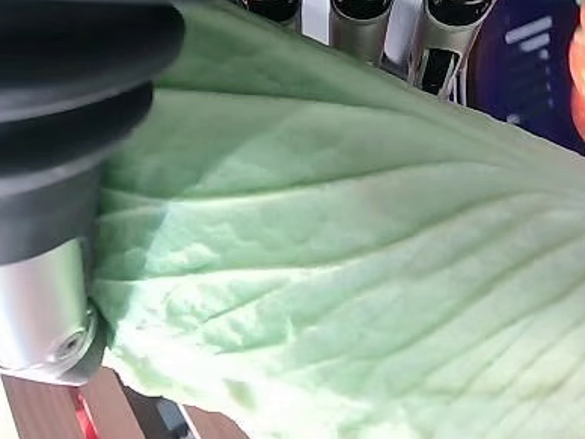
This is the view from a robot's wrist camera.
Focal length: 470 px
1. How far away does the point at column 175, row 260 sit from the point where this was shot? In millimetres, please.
93
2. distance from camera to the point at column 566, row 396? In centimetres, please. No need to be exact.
9
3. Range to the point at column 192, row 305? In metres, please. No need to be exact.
0.10
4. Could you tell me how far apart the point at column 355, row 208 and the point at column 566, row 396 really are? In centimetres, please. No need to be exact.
6
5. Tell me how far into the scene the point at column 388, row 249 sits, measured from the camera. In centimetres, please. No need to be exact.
9
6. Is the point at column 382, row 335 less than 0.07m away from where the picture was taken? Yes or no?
no
